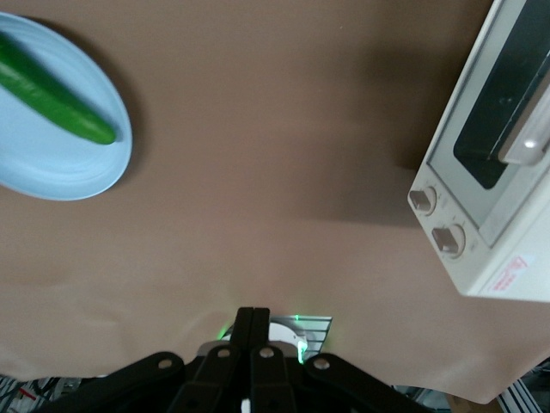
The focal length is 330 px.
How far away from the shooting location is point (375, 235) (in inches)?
21.76

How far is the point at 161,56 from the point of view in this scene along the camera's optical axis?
14.82 inches

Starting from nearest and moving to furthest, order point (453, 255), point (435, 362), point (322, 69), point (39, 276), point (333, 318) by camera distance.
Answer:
point (453, 255), point (322, 69), point (39, 276), point (333, 318), point (435, 362)

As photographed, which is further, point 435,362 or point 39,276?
point 435,362

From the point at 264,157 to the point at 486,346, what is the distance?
2.374 feet

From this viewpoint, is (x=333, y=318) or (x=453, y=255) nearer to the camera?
(x=453, y=255)

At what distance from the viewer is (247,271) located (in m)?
0.59

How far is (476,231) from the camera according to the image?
32.0 cm

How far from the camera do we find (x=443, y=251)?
35.1 cm

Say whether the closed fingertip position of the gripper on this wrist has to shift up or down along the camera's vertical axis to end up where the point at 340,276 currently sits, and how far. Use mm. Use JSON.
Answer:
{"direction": "down", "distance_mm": 75}

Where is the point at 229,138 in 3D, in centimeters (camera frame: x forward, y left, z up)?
(44.1, 6.5, 9.1)

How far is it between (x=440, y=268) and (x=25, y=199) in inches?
27.36

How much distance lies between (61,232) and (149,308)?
219mm

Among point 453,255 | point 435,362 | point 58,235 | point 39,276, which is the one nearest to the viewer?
point 453,255

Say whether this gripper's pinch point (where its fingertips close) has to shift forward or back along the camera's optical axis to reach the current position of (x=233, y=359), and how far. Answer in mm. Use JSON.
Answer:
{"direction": "back", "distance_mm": 39}

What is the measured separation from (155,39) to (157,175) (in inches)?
7.09

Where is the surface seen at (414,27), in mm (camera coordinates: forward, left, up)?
(369, -153, 202)

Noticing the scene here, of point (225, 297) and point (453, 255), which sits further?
point (225, 297)

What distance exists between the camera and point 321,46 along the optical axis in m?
0.38

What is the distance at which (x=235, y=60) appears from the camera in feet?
1.26

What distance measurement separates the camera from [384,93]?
41.2 cm

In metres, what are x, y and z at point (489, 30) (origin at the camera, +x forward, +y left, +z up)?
(0.340, -0.219, 0.183)

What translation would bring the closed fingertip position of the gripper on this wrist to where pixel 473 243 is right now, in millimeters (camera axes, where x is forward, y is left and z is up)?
(168, -201, 18)

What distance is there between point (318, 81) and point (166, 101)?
0.618ft

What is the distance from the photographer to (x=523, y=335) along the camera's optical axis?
75.3cm

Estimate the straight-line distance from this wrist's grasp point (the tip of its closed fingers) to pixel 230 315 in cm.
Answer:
54.3

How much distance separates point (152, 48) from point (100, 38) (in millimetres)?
55
